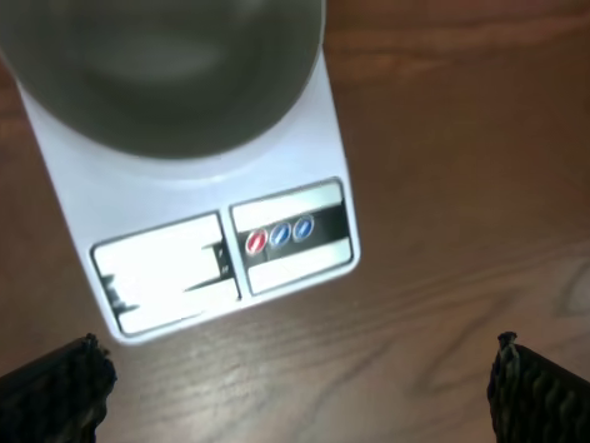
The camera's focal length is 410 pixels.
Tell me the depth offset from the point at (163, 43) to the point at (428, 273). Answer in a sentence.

It's 101 millimeters farther away.

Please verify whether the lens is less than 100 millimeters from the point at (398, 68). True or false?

False

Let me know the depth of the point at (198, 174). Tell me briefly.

Somewhere near 212 millimeters.

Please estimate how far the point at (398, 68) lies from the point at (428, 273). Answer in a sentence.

They're about 143 millimeters apart.

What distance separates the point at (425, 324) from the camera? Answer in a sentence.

The camera is 296 millimeters from the point at (425, 324).

